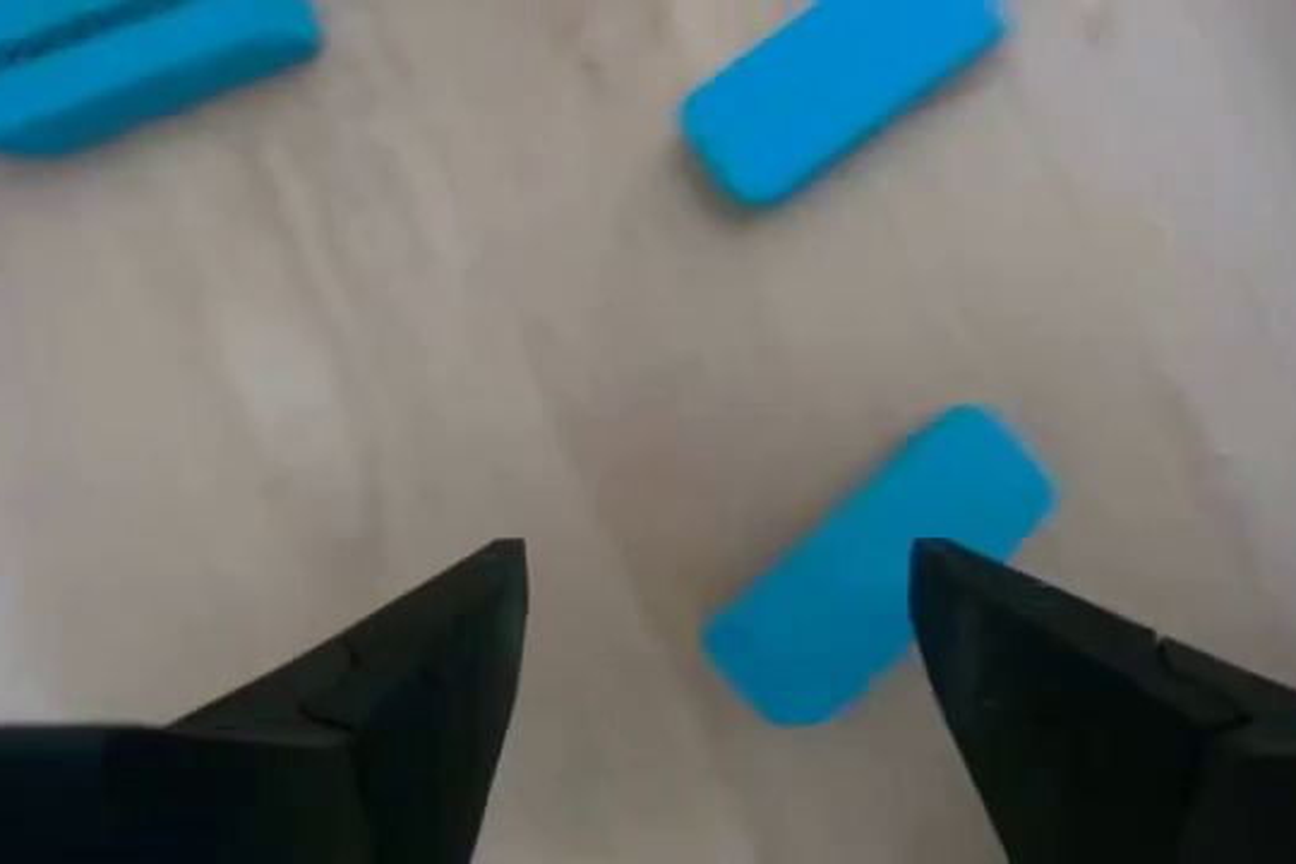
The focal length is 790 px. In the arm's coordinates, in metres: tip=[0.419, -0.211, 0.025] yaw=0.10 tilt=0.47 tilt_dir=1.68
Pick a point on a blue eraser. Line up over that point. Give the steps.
Blue eraser: at (800, 644)
Where the gripper would land: (707, 562)
Gap right in the picture ≈ 0.014 m
Gap up in the picture ≈ -0.012 m
Picture right, in the arm's axes = (cos(yaw), sin(yaw)) = (cos(0.10), sin(0.10)) = (0.995, 0.100)
Picture up, in the arm's axes = (-sin(yaw), cos(yaw)) = (-0.100, 0.995)
Move = gap right · picture right + gap up · picture up = 0.014 · (0.995, 0.100) + (-0.012) · (-0.100, 0.995) = (0.015, -0.011) m
New position = tip + move = (0.419, -0.211) + (0.015, -0.011) = (0.434, -0.222) m
Length of the move = √(0.015² + (-0.011)²) = 0.019 m
Lined up to begin with (within 0.02 m)? 0.019 < 0.02, so yes
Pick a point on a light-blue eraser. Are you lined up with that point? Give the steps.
Light-blue eraser: at (860, 56)
Where the gripper would land: (707, 562)
Gap right in the picture ≈ 0.023 m
Gap up in the picture ≈ 0.081 m
Picture right, in the arm's axes = (cos(yaw), sin(yaw)) = (cos(0.10), sin(0.10)) = (0.995, 0.100)
Picture up, in the arm's axes = (-sin(yaw), cos(yaw)) = (-0.100, 0.995)
Move = gap right · picture right + gap up · picture up = 0.023 · (0.995, 0.100) + 0.081 · (-0.100, 0.995) = (0.015, 0.083) m
New position = tip + move = (0.419, -0.211) + (0.015, 0.083) = (0.434, -0.128) m
Length of the move = √(0.015² + 0.083²) = 0.084 m
Lined up (within 0.02 m)? 0.084 ≥ 0.02, so no
